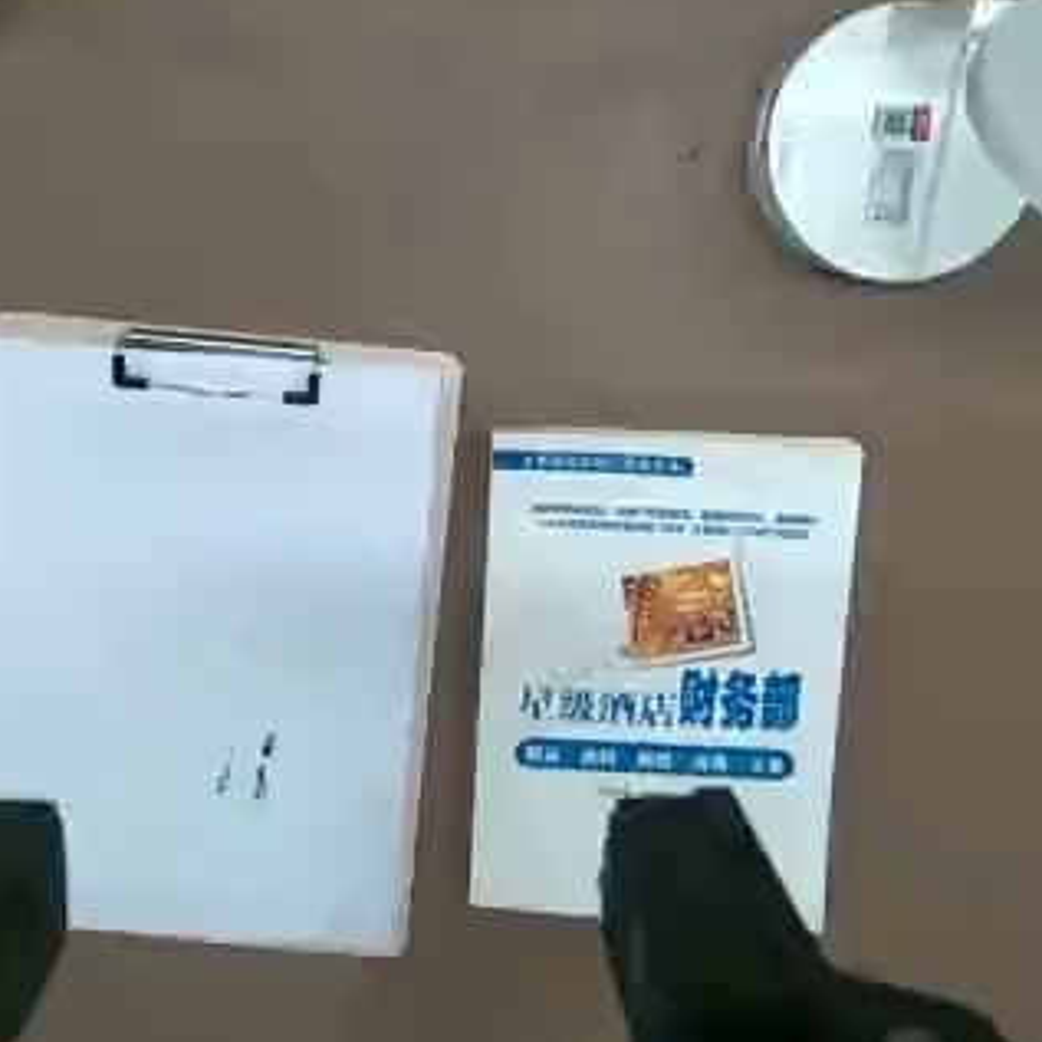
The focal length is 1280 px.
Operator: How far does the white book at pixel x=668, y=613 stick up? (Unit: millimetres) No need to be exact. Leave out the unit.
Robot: 17
